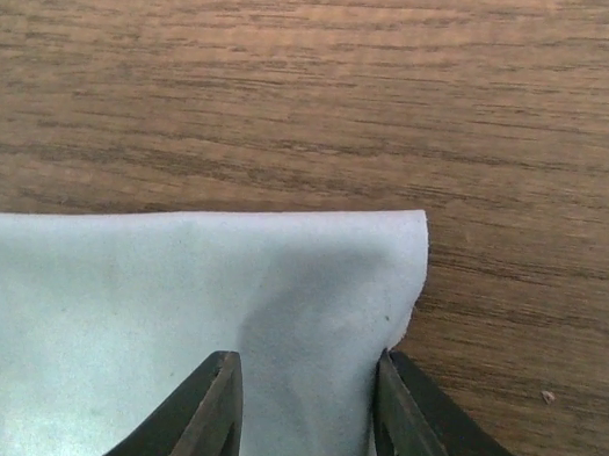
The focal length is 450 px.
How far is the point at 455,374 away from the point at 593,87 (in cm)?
7.1

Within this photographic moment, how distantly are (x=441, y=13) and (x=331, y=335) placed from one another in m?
0.08

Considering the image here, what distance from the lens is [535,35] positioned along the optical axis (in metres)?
0.10

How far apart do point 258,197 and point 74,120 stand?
0.196 ft

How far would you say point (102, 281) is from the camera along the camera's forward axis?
0.11 metres

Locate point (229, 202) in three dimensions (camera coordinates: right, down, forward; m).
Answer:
(-0.019, -0.006, 0.113)

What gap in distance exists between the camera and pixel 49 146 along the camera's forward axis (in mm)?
126

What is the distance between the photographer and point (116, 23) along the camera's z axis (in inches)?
5.05

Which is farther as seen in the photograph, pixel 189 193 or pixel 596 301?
pixel 189 193

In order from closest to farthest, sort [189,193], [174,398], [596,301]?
[174,398], [596,301], [189,193]

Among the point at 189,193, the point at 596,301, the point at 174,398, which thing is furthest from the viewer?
the point at 189,193

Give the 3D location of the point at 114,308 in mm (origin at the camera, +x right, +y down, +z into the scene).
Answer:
(-47, 20, 110)

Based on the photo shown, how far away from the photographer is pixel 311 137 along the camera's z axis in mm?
112

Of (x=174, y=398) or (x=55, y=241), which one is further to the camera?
(x=55, y=241)

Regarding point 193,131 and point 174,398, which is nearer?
point 174,398

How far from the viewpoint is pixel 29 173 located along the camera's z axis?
126mm

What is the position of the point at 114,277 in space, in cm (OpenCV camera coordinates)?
(-4.6, 1.2, 11.0)

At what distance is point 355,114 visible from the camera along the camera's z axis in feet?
0.36

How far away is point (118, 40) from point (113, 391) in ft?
0.31

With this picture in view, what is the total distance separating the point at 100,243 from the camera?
111 millimetres

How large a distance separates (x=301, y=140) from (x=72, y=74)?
72 mm

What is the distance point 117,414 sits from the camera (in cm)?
10.8

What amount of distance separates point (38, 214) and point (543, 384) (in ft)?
0.43
